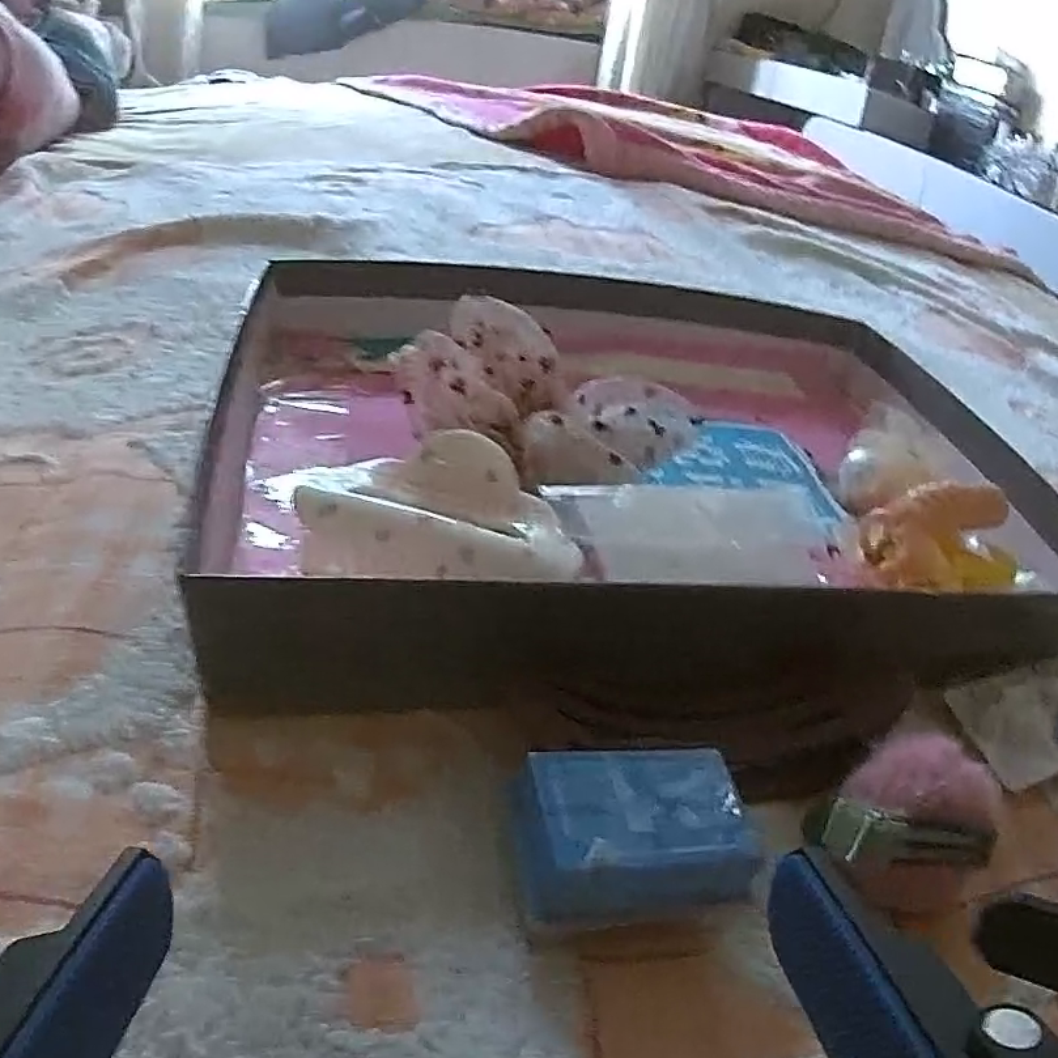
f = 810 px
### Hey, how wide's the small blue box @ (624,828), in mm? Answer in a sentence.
The small blue box @ (624,828) has a width of 45 mm.

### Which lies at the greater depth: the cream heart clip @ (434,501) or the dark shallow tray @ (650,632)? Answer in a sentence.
Of the cream heart clip @ (434,501) and the dark shallow tray @ (650,632), the one sitting further away is the cream heart clip.

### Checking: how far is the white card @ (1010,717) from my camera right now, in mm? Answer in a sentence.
The white card @ (1010,717) appears at a camera distance of 195 mm.

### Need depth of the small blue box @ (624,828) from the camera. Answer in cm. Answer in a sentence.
The depth of the small blue box @ (624,828) is 14 cm.

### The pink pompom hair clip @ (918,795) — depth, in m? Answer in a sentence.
Relative to the camera, the pink pompom hair clip @ (918,795) sits at a depth of 0.14 m.

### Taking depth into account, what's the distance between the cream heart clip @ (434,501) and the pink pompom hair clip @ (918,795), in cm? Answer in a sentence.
The cream heart clip @ (434,501) and the pink pompom hair clip @ (918,795) sit about 14 cm from each other.

